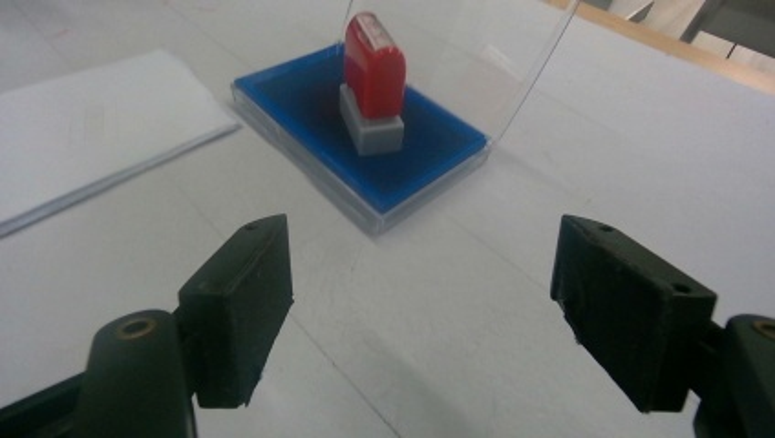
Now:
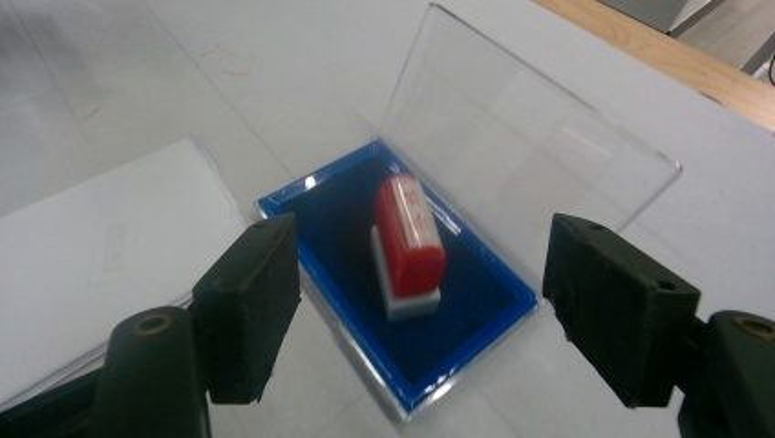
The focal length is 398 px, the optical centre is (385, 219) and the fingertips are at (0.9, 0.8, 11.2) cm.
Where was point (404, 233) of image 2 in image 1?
[370, 43]
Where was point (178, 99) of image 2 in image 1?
[149, 25]
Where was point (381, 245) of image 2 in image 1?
[349, 92]
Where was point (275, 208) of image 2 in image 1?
[249, 88]
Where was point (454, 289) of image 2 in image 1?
[415, 136]
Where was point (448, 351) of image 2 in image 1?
[414, 174]
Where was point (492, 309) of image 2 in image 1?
[449, 147]
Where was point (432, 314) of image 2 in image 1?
[397, 151]
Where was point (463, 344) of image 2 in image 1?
[427, 170]
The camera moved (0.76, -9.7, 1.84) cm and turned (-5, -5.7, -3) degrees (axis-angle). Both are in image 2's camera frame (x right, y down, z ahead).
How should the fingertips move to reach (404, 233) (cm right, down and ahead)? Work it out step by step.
In image 1: (370, 43)
Lens distortion: small
Corrected for the turn = (370, 43) rotated by (5, 5.7, 3) degrees = (420, 0)
Shift in y = 0 - 233 = -233 px
Pixels from centre = 0 - 219 = -219 px
Depth = (focal length * move down - pixels from centre * move ahead) / shift = (398 * (-9.7) - (-219) * 1.84) / (-233) = (-3860.6 - (-402.96)) / (-233) = -3457.64 / (-233) = 14.8 cm
Right of the camera = (x - centre x) * depth / focal length = (404 - 385) * 14.8 / 398 = 0.7 cm
Down from the camera = (y - centre y) * depth / focal length = (233 - 219) * 14.8 / 398 = 0.5 cm
Offset = (right, down, depth) - fingertips = (0.7, 0.5, 14.8) - (0.9, 0.8, 11.2) = (-0.2, -0.3, 3.6) cm
Is that point where the fingertips would close? no
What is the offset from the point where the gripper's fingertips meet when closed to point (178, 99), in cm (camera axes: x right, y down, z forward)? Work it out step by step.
In image 1: (149, 25)
Lens distortion: small
Corrected for the turn = (149, 25) rotated by (5, 5.7, 3) degrees = (201, -20)
Shift in y = -20 - 99 = -119 px
Pixels from centre = -20 - 219 = -239 px
Depth = (focal length * move down - pixels from centre * move ahead) / shift = (398 * (-9.7) - (-239) * 1.84) / (-119) = (-3860.6 - (-439.76)) / (-119) = -3420.84 / (-119) = 28.7 cm
Right of the camera ≈ -15.1 cm
Down from the camera ≈ -8.8 cm
Offset = (right, down, depth) - fingertips = (-15.1, -8.8, 28.7) - (0.9, 0.8, 11.2) = (-16.0, -9.6, 17.5) cm
Is that point where the fingertips would close? no
